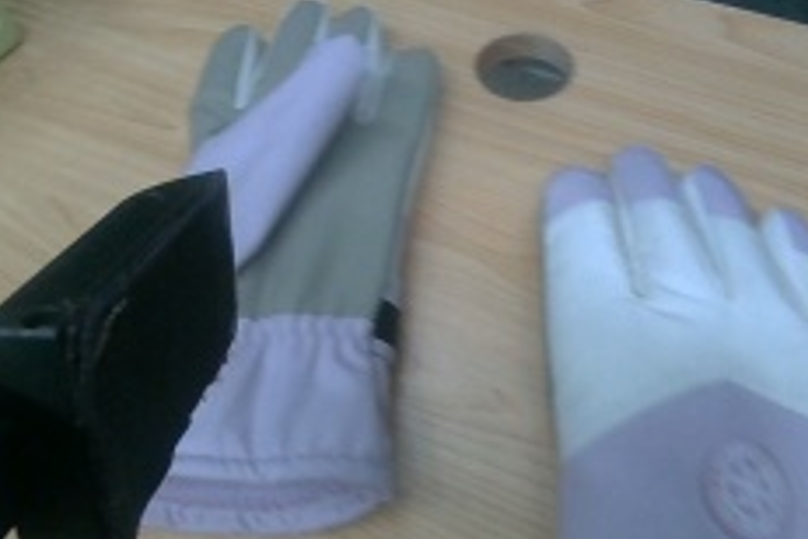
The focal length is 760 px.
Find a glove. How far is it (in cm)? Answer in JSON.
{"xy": [281, 470], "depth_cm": 23.4}
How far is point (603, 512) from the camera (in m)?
0.221
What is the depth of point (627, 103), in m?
0.364
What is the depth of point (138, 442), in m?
0.071
